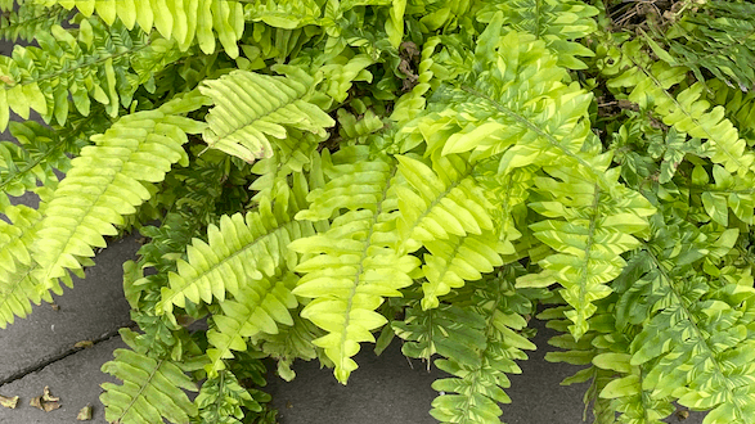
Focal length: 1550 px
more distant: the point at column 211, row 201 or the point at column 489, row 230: The point at column 211, row 201
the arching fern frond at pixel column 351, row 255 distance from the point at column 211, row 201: 164 millimetres
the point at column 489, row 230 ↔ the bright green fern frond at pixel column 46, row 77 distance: 298 millimetres
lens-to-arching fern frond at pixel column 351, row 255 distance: 885 millimetres
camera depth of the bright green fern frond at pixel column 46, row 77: 969 millimetres
